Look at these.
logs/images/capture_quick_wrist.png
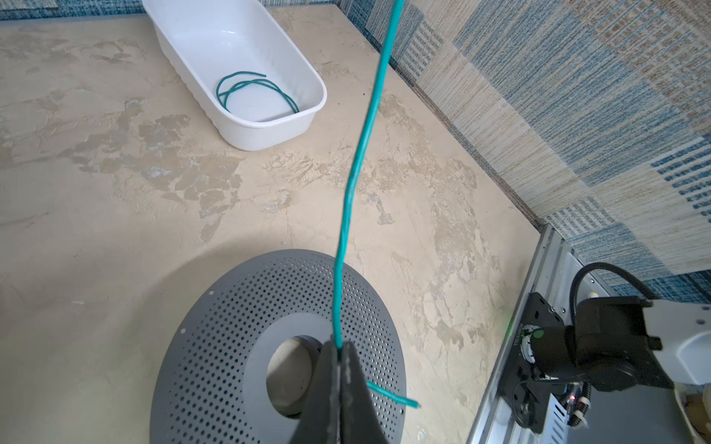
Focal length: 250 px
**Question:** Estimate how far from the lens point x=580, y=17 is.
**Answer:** 406mm

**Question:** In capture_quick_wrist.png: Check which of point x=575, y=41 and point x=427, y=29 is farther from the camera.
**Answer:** point x=427, y=29

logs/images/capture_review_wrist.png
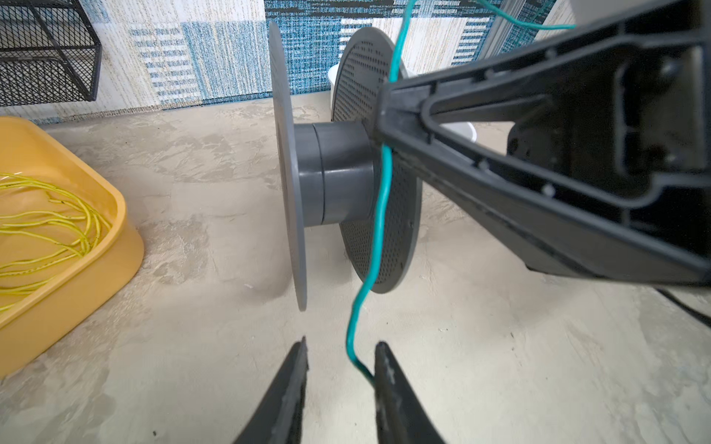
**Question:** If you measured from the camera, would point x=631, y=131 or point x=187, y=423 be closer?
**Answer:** point x=631, y=131

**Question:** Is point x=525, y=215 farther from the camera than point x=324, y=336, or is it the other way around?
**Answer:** point x=324, y=336

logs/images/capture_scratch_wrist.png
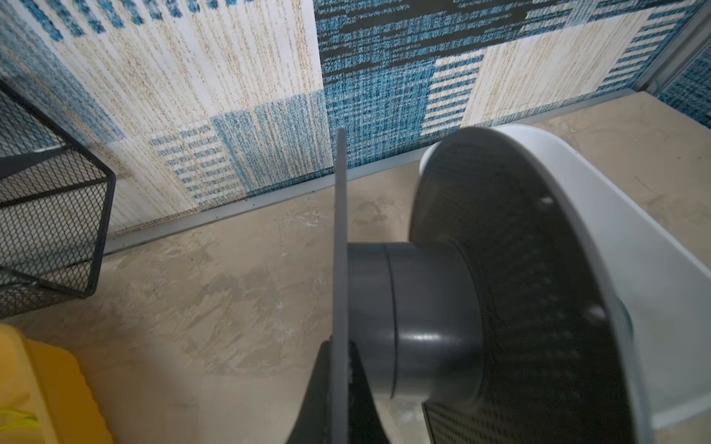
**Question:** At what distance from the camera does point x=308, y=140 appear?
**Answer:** 328mm

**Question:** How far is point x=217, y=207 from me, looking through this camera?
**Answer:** 355mm

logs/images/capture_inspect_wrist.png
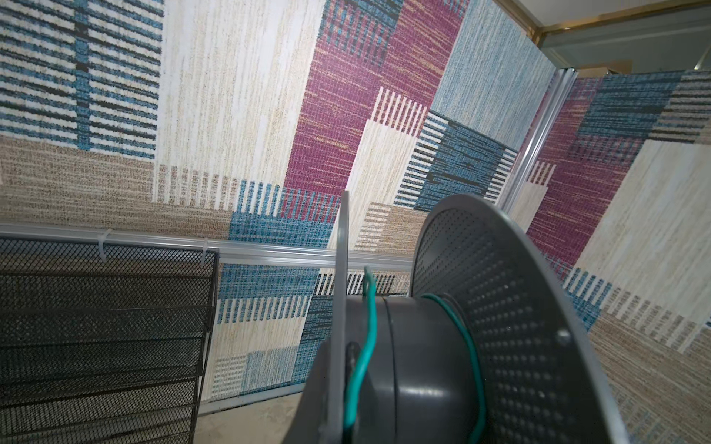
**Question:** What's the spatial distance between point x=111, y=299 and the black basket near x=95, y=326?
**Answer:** 54mm

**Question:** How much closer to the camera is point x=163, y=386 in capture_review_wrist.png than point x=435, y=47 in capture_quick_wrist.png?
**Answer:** 374mm

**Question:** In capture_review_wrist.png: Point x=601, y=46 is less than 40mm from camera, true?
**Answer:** no

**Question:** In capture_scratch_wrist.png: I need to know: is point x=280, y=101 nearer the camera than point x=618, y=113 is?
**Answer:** yes

